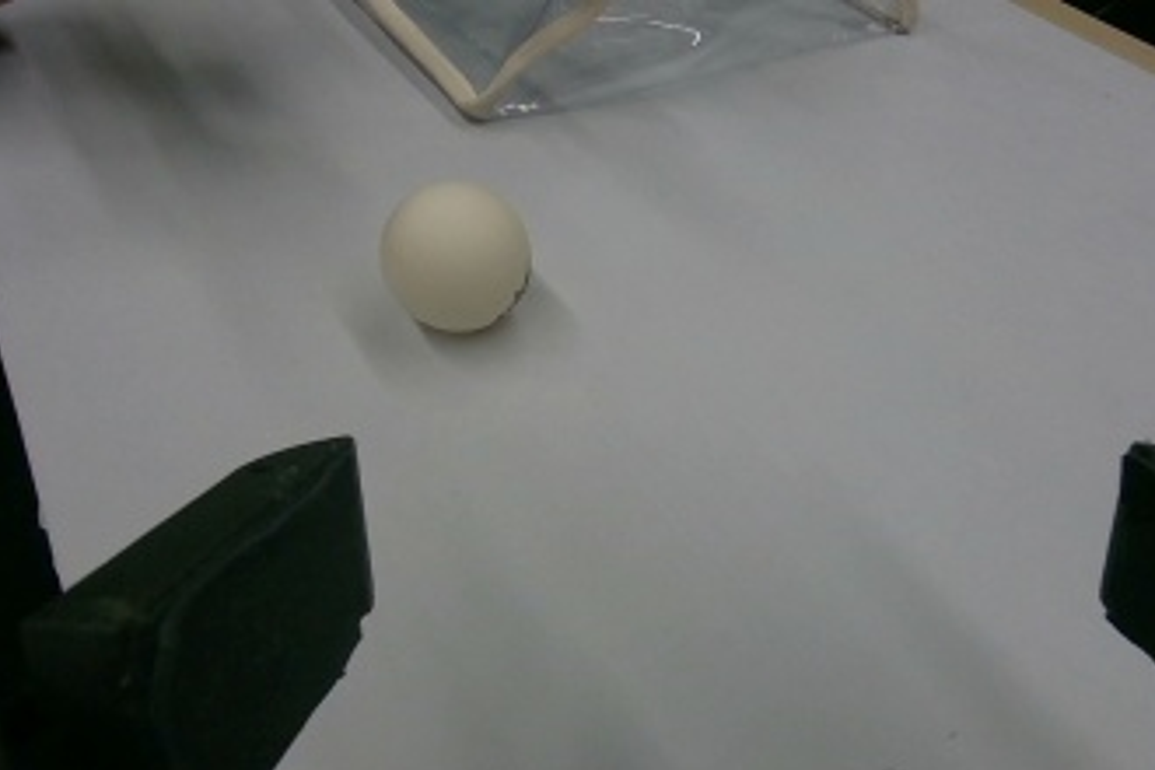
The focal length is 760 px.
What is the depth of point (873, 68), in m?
0.361
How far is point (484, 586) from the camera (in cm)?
16.9
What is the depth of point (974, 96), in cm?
35.2
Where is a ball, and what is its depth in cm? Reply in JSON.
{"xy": [456, 257], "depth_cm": 19.3}
